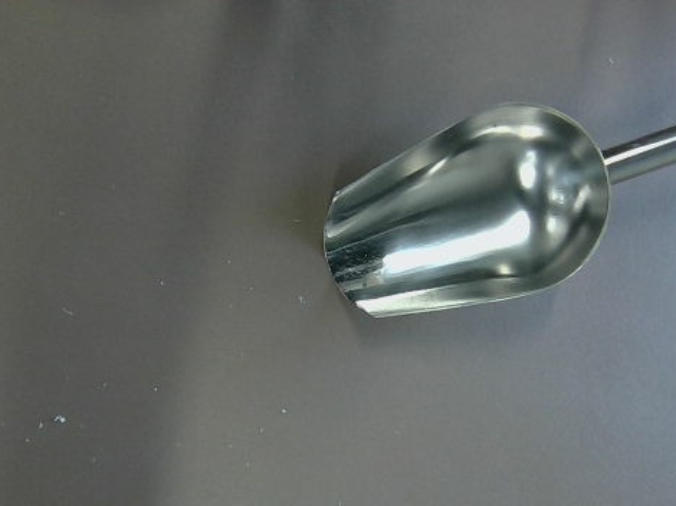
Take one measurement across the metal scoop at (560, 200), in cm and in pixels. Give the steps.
True size: about 8.7 cm
Edge pixels: (512, 105), (588, 256)
Size in the image = sqrt((588 - 512)^2 + (256 - 105)^2) = 169 px
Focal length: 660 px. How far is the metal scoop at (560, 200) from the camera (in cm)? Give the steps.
Distance from the camera = focal length * true size / size in the image = 660 * 8.7 / 169 = 34.0 cm
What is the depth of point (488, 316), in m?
0.38
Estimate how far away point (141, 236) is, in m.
0.36
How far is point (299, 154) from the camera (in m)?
0.36
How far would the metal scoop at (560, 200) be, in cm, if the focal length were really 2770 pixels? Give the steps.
Distance from the camera = focal length * true size / size in the image = 2770 * 8.7 / 169 = 142.6 cm
